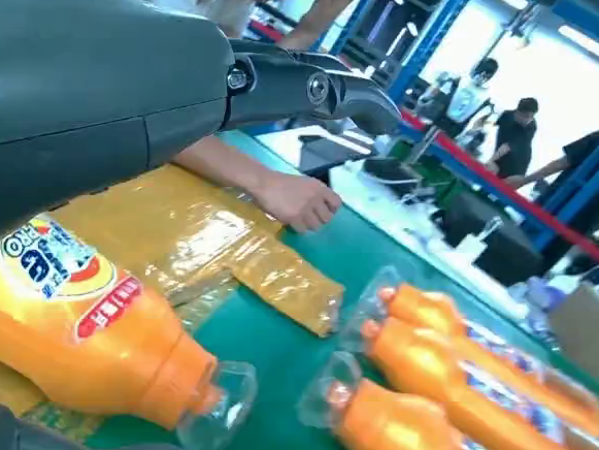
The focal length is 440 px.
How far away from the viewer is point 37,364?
22.5cm

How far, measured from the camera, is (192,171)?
58.1 centimetres

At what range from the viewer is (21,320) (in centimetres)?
22.5

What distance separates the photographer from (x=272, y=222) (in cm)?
56.2

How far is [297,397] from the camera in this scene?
34.9cm

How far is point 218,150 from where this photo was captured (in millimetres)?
566

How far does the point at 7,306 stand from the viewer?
0.227m

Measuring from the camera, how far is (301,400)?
0.342m

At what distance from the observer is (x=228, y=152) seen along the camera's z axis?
57.0 centimetres
